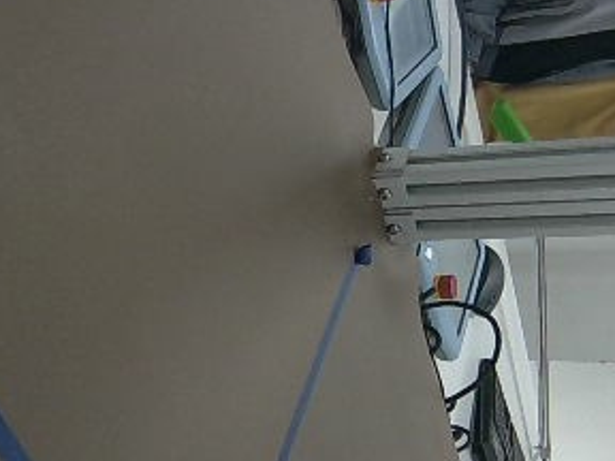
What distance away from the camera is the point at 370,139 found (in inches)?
27.90

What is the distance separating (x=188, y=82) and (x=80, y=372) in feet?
0.524

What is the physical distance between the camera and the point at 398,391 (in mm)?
760

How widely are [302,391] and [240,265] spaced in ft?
0.363

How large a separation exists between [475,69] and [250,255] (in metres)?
1.320

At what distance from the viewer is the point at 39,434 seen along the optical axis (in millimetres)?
358

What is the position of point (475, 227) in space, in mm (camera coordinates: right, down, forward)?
(116, -2, 706)

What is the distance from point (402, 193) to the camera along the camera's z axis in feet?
2.304

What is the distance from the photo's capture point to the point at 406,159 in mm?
701

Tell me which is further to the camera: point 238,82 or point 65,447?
point 238,82

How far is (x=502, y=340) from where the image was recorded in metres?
1.642

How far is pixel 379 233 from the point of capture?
72.4cm

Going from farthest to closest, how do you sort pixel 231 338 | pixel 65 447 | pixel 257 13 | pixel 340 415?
pixel 340 415 > pixel 257 13 > pixel 231 338 > pixel 65 447

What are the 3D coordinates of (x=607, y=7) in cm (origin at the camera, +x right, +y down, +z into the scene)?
(50.1, -37.5, 172.4)

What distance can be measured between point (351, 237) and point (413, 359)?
0.167 metres

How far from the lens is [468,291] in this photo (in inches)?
50.77

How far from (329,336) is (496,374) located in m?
0.895

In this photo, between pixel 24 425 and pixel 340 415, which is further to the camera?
pixel 340 415

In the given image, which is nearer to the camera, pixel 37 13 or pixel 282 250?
pixel 37 13

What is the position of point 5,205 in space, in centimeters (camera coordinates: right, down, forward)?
(-10.7, -0.9, 34.5)

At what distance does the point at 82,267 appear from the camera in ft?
1.269

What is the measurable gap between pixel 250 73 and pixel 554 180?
23.1 cm

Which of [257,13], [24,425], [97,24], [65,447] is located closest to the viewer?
[24,425]
